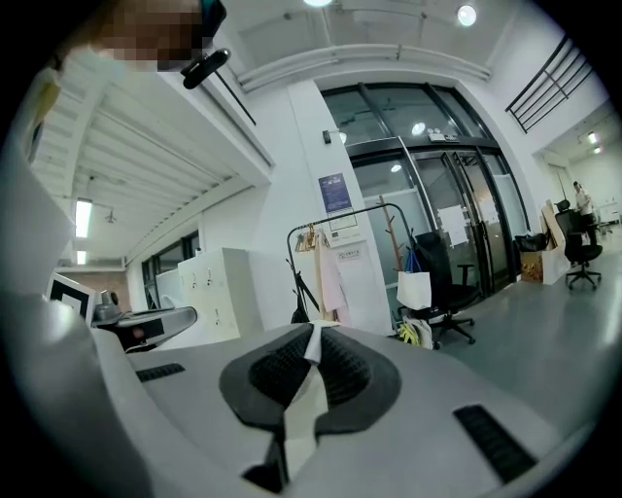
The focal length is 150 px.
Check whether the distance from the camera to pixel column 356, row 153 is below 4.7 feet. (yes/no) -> No
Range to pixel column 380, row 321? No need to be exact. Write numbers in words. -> Five feet
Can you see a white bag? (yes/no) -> Yes
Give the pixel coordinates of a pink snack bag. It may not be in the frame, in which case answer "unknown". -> unknown
